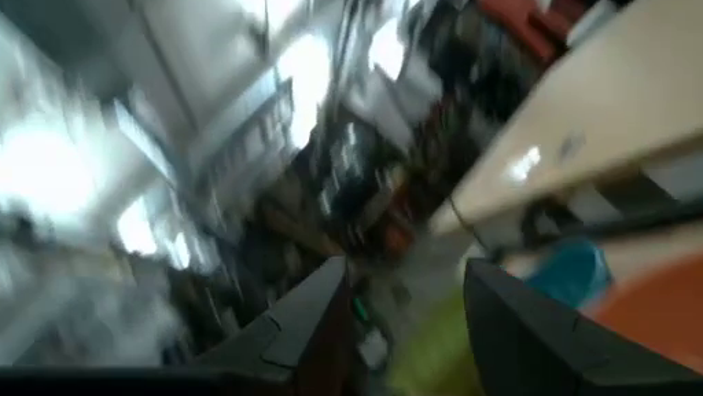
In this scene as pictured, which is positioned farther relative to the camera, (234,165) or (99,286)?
(234,165)

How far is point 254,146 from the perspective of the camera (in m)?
5.147

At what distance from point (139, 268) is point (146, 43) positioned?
2109 mm

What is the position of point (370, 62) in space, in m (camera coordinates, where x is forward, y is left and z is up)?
(4.838, -0.206, 1.473)

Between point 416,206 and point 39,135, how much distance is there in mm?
3395

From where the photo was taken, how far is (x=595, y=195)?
60.9 cm

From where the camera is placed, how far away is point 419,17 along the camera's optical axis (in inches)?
180.36

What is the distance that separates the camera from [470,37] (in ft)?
13.536

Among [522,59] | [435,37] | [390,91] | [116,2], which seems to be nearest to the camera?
[116,2]

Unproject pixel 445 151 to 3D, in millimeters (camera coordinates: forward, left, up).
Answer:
(4609, -982, 479)

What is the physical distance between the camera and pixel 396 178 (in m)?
4.896

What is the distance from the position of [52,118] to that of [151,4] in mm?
1029

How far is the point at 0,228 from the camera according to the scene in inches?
125.91

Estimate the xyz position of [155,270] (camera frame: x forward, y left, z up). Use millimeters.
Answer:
(4213, 1825, -674)

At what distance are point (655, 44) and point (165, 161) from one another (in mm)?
4137

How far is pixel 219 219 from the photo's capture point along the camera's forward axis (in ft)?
15.134

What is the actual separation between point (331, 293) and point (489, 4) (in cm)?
378.7

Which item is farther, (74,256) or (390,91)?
(390,91)

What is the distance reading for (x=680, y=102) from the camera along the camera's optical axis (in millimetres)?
507

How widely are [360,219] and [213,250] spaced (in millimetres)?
1616

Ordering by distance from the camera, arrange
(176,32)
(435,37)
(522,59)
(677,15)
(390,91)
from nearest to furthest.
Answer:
1. (677,15)
2. (176,32)
3. (522,59)
4. (435,37)
5. (390,91)

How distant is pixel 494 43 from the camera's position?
4015 millimetres

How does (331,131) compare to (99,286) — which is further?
(331,131)
